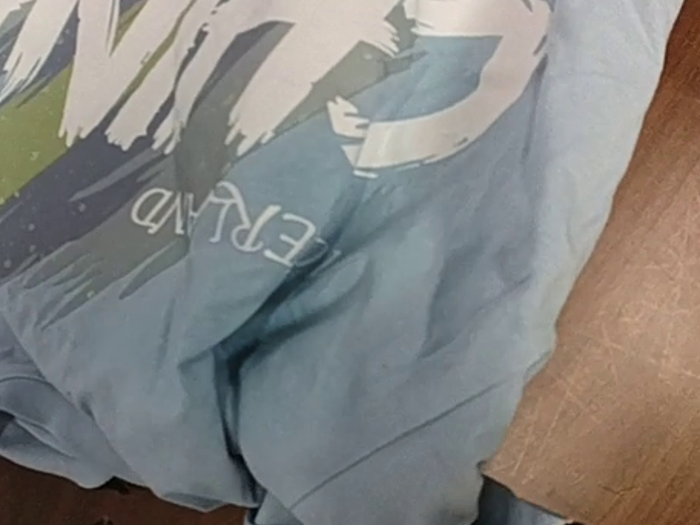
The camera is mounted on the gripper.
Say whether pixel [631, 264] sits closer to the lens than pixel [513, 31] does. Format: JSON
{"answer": false}
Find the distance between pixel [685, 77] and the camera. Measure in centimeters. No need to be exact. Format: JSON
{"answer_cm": 16}
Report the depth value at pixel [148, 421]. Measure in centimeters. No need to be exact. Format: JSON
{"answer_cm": 14}
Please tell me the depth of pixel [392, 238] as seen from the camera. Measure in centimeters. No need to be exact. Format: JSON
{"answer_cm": 14}
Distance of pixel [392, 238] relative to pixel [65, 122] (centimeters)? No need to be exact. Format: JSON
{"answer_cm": 15}
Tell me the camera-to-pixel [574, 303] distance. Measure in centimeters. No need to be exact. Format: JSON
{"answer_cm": 17}
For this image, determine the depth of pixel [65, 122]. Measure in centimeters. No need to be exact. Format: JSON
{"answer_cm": 18}
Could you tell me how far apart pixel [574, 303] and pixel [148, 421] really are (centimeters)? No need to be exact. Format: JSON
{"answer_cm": 15}
